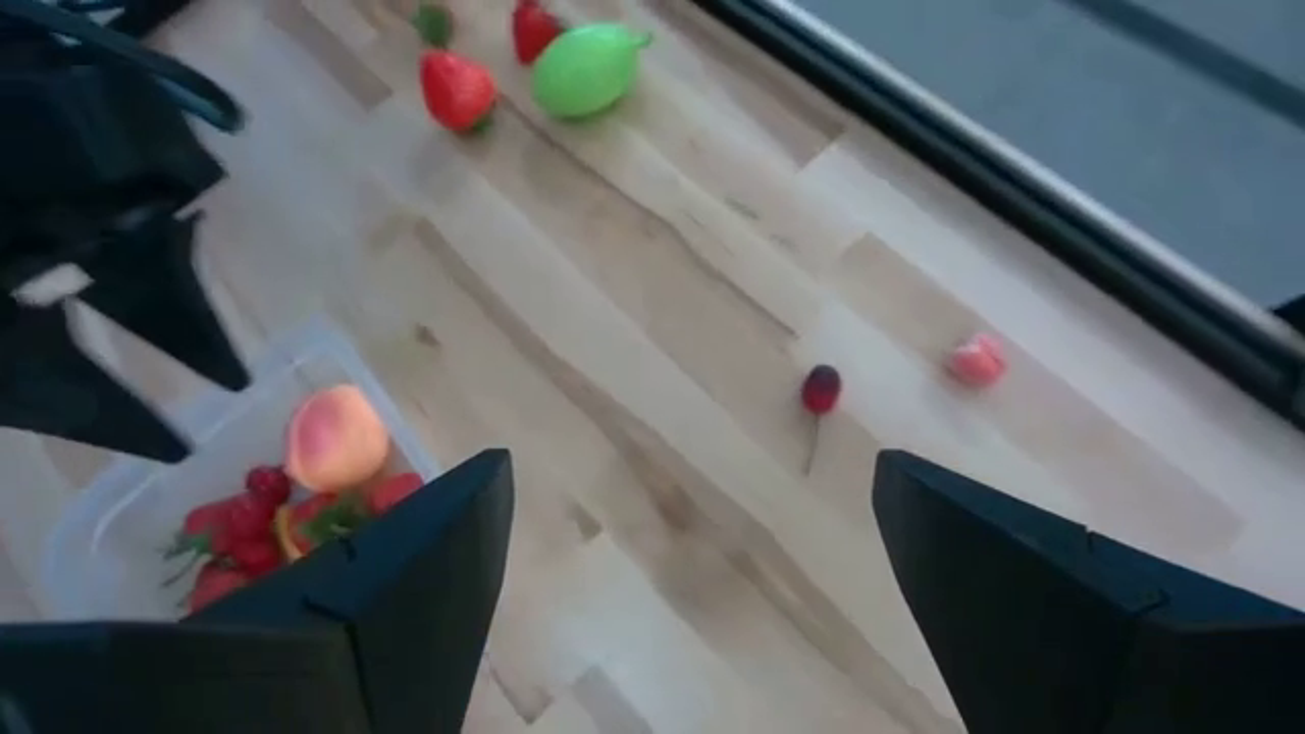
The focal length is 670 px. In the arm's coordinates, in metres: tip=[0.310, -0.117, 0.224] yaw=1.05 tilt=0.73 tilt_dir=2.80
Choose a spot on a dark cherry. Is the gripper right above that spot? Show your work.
Dark cherry: pixel (820, 388)
Going straight down, the gripper lands at: (749, 566)
Offset right in the image ≈ 0.040 m
Offset up in the image ≈ 0.085 m
Image right, in the arm's axes = (cos(yaw), sin(yaw)) = (cos(1.05), sin(1.05)) = (0.498, 0.867)
Image up, in the arm's axes = (-sin(yaw), cos(yaw)) = (-0.867, 0.498)
Move = offset right × image right + offset up × image up = 0.040 × (0.498, 0.867) + 0.085 × (-0.867, 0.498) = (-0.054, 0.077) m
Target = tip + move = (0.310, -0.117) + (-0.054, 0.077) = (0.256, -0.040) m
Length of the move = √((-0.054)² + 0.077²) = 0.094 m
Lined up (within 0.02 m)? 0.094 ≥ 0.02, so no
